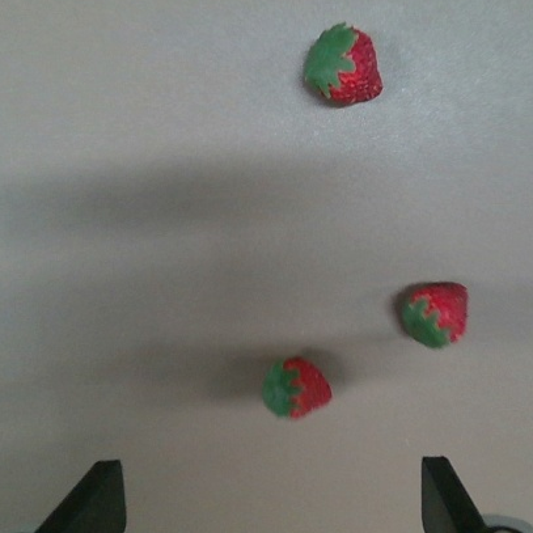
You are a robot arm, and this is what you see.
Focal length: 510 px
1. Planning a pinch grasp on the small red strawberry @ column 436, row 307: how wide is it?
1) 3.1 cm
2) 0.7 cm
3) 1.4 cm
1
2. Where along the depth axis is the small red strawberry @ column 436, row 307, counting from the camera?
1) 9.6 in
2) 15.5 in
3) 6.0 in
1
